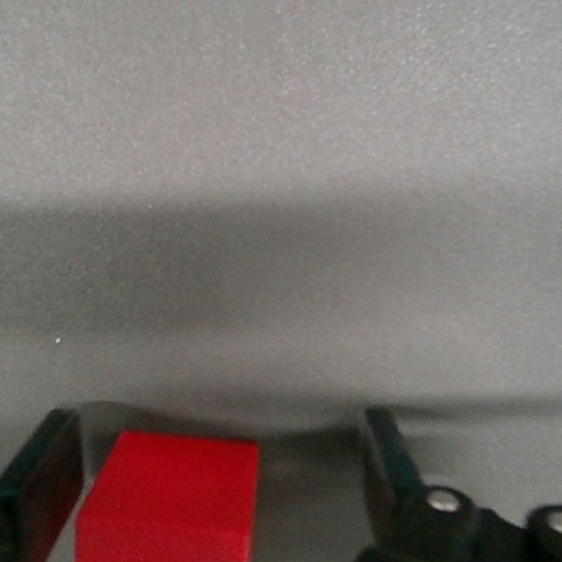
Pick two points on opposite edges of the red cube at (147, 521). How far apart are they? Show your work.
True size ≈ 3.4 cm
Opposite edges: (79, 516), (252, 529)
Size in the image = sqrt((252 - 79)^2 + (529 - 516)^2) = 173 px
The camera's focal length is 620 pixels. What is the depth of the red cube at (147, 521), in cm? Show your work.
Distance = focal length * true size / size in the image = 620 * 3.4 / 173 = 12.2 cm
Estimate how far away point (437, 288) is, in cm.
14.5
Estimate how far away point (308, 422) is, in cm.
15.2
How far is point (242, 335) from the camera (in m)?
0.150
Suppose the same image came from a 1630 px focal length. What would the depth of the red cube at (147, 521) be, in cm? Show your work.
Distance = focal length * true size / size in the image = 1630 * 3.4 / 173 = 32.0 cm
